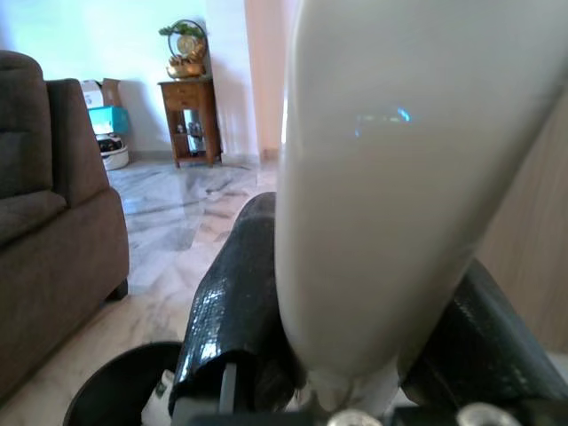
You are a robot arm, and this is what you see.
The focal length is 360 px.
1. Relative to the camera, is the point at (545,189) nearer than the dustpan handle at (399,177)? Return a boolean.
false
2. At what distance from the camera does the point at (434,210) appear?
It's about 6.3 cm away.
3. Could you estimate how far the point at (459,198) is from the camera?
About 6.3 cm from the camera.
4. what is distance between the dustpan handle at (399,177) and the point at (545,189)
Looks like 102.3 cm.
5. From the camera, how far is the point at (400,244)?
Around 6.7 cm.
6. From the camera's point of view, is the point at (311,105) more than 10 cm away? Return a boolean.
false
